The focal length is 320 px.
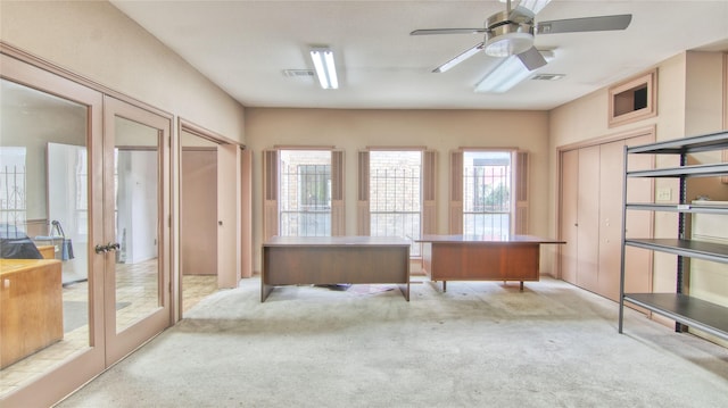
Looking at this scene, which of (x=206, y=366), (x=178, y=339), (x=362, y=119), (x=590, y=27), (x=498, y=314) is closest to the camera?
(x=590, y=27)

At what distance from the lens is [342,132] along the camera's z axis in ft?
17.7

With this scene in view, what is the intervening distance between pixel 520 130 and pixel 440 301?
10.8 feet

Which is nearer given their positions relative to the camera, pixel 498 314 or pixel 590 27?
pixel 590 27

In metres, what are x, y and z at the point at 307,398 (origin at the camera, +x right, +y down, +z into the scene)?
(-0.38, 1.31, 2.16)

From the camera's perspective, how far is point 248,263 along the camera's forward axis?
5242 mm

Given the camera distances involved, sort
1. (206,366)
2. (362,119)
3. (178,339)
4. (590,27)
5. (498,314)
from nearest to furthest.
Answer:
(590,27)
(206,366)
(178,339)
(498,314)
(362,119)

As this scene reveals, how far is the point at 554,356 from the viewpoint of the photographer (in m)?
2.73

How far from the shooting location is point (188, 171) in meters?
5.38

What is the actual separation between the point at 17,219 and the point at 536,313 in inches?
185

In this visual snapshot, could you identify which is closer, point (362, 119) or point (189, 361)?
point (189, 361)

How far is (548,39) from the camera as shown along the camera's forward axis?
298 centimetres

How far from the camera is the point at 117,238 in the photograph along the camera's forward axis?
2.75 meters

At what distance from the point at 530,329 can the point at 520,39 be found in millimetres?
2735

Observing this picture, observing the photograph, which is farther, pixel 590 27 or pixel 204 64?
pixel 204 64

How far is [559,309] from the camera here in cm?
384

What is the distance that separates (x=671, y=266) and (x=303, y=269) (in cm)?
411

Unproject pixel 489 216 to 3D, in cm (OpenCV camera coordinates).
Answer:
(218, 22, 557)

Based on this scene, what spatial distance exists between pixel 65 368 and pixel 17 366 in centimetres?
24

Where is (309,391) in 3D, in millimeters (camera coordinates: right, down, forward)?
(-376, 1305, 2232)

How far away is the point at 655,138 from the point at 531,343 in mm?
2679

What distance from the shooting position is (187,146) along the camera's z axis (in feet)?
17.1

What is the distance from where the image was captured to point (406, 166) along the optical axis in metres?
5.54
